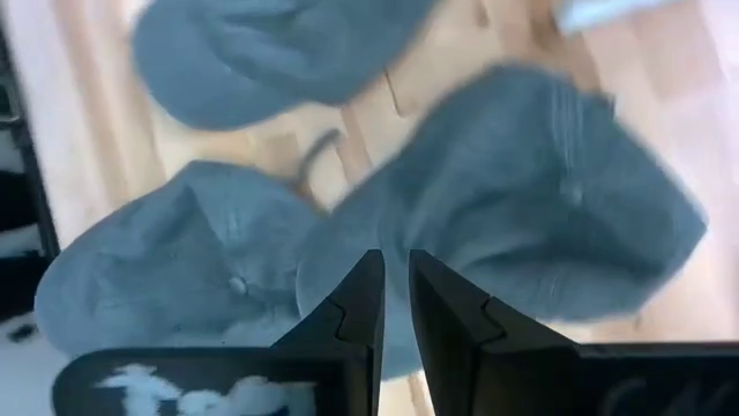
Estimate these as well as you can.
Less than 10cm from the camera: is that where point 417,134 is? True or false?
false

Point 431,232 — depth (centimeters)?
23.3cm, roughly.

Depth check: is point 152,242 in front of point 461,260 from the camera's point of view? True or false?
false

Estimate the depth separation of point 248,32 relative to point 644,358. In centimeters, please.
That's about 25.0cm.

